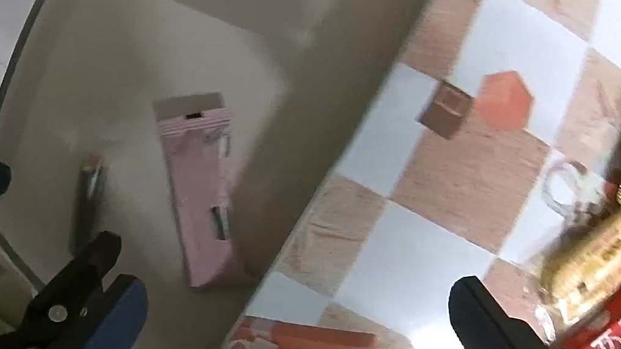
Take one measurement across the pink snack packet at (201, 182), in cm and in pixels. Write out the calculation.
Physical size ≈ 8.9 cm
Edge pixels: (193, 113), (213, 283)
Size in pixels = √((213 − 193)² + (283 − 113)²) = 171 px
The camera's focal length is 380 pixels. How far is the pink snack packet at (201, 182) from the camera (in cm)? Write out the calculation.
Depth = focal length × physical size / size in pixels = 380 × 8.9 / 171 = 19.8 cm
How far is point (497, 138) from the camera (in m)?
0.16
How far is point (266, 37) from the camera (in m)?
0.18
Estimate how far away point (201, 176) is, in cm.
18.5
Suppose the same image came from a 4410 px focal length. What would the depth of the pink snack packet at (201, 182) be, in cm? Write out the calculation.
Depth = focal length × physical size / size in pixels = 4410 × 8.9 / 171 = 229.5 cm
